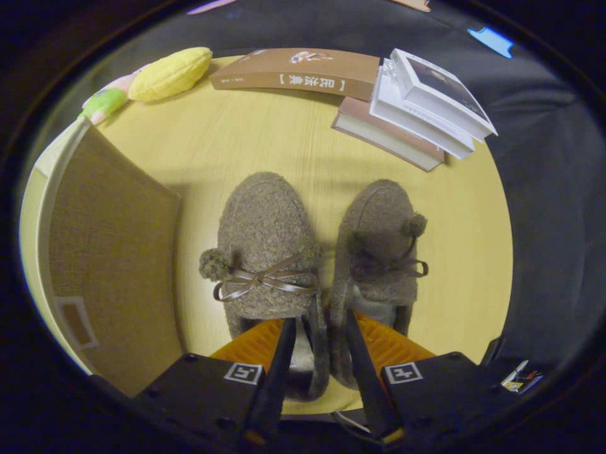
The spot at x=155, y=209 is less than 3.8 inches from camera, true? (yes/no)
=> no
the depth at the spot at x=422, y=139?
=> Maybe 9.2 inches.
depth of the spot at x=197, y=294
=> That's 7.8 inches.
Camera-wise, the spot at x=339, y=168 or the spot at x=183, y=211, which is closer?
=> Closer: the spot at x=183, y=211
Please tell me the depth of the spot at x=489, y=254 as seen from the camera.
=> I'd say 9.9 inches.
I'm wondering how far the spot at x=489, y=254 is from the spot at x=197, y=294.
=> About 17.8 inches.
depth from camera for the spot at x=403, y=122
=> Its depth is about 8.8 inches.
